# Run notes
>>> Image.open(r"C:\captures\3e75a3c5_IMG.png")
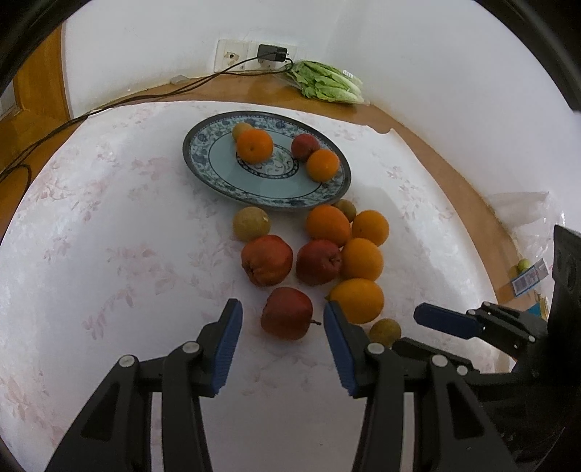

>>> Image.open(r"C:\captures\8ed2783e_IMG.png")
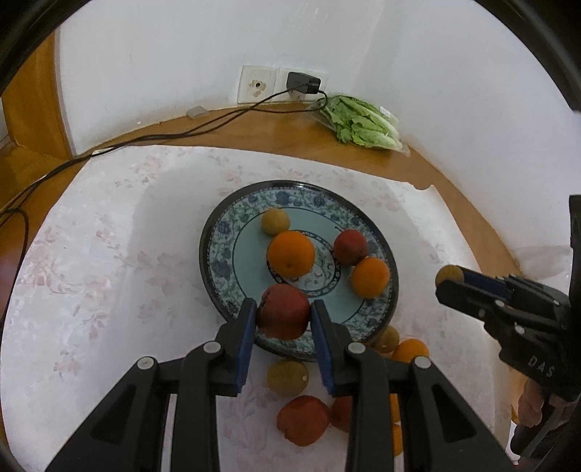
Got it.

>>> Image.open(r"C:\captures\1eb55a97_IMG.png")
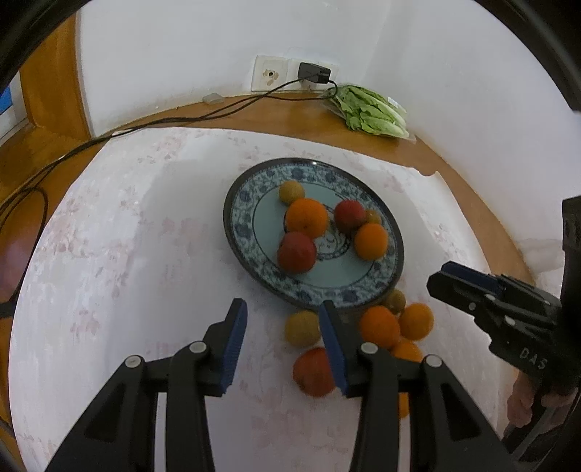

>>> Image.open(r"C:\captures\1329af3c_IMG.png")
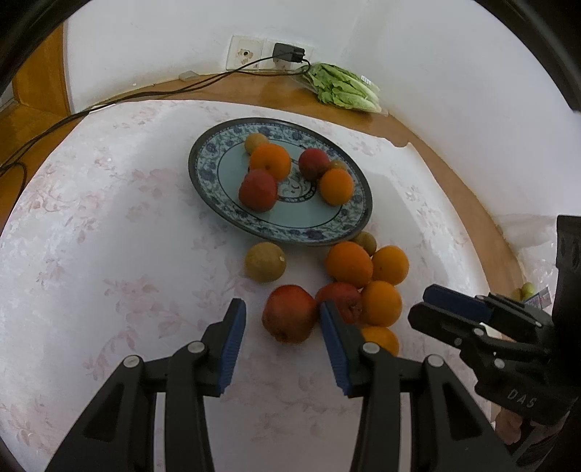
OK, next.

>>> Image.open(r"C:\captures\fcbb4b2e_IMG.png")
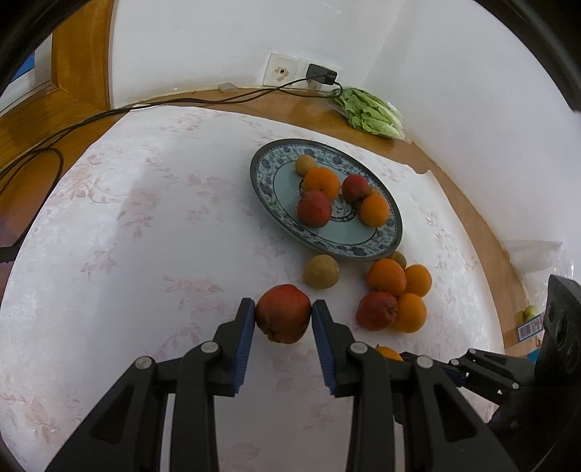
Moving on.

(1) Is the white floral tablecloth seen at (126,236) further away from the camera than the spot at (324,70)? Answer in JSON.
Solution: {"value": false}
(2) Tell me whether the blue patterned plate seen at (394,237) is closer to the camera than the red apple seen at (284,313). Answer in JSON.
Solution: {"value": false}
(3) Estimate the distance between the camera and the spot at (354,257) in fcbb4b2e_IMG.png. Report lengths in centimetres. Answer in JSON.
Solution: {"value_cm": 18.0}
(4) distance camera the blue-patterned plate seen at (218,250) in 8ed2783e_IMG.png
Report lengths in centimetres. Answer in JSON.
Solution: {"value_cm": 17.2}
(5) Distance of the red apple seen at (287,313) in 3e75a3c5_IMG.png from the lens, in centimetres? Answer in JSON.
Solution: {"value_cm": 11.8}
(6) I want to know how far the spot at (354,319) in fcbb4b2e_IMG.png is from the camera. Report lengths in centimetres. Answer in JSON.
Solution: {"value_cm": 16.7}
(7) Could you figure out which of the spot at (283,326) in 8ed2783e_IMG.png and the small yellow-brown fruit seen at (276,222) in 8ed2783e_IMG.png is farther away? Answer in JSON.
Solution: {"value": "small yellow-brown fruit seen at (276,222) in 8ed2783e_IMG.png"}
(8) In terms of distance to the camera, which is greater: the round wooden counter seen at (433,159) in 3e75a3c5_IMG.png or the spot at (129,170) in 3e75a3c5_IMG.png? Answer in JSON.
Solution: {"value": "round wooden counter seen at (433,159) in 3e75a3c5_IMG.png"}
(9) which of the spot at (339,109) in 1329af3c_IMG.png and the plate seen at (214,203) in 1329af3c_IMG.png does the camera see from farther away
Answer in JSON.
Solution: {"value": "spot at (339,109) in 1329af3c_IMG.png"}
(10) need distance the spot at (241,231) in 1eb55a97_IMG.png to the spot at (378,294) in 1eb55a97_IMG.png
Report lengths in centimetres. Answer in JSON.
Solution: {"value_cm": 12.4}
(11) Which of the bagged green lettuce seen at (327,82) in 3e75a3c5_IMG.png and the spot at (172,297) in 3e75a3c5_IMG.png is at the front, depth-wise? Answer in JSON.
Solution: {"value": "spot at (172,297) in 3e75a3c5_IMG.png"}
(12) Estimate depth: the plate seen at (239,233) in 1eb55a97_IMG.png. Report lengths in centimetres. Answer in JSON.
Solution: {"value_cm": 17.9}
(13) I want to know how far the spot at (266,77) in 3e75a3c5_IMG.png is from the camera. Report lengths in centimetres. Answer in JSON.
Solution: {"value_cm": 44.2}
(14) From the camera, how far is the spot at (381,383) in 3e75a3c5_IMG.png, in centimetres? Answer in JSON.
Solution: {"value_cm": 5.8}
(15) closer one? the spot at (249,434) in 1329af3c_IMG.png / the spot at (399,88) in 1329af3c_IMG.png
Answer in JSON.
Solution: {"value": "spot at (249,434) in 1329af3c_IMG.png"}
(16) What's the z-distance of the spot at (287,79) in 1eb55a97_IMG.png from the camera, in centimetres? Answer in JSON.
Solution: {"value_cm": 41.1}
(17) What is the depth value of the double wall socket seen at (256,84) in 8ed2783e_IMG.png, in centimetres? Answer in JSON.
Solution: {"value_cm": 37.1}
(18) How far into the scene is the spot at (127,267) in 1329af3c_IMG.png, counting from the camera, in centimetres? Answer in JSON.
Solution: {"value_cm": 12.5}
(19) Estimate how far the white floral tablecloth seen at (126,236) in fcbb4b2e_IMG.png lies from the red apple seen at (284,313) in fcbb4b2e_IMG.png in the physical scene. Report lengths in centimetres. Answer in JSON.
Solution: {"value_cm": 13.3}
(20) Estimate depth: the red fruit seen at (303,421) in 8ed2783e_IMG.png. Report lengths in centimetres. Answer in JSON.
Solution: {"value_cm": 10.0}
